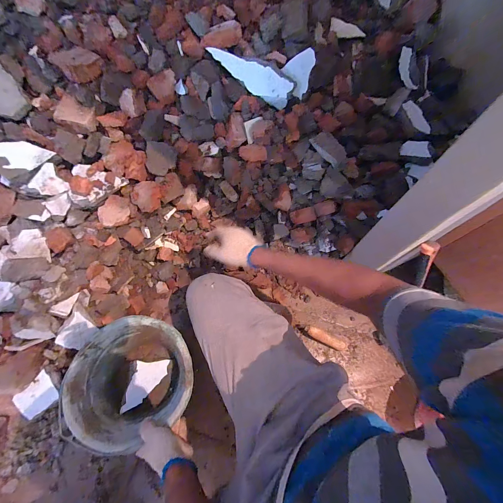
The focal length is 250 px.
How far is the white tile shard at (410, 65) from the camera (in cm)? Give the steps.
Edges: (403, 46), (412, 89)
Physical span ≈ 14.8 cm
Apparent span = √((412 − 403)² + (89 − 46)²) = 44 px
Distance from the camera = focal length × physical span / apparent span = 250 × 14.8 / 44 = 84.1 cm
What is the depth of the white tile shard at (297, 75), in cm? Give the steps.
Edges: (309, 47), (294, 96)
Physical span ≈ 14.6 cm
Apparent span = √((309 − 294)² + (96 − 47)²) = 51 px
Distance from the camera = focal length × physical span / apparent span = 250 × 14.6 / 51 = 71.6 cm
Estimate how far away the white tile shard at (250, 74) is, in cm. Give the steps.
Edges: (205, 48), (288, 96)
Physical span ≈ 26.9 cm
Apparent span = √((288 − 205)² + (96 − 48)²) = 96 px
Distance from the camera = focal length × physical span / apparent span = 250 × 26.9 / 96 = 70.1 cm
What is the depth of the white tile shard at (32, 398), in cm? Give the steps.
Edges: (19, 413), (53, 381)
Physical span ≈ 11.0 cm
Apparent span = √((53 − 19)² + (413 − 381)²) = 47 px
Distance from the camera = focal length × physical span / apparent span = 250 × 11.0 / 47 = 58.5 cm
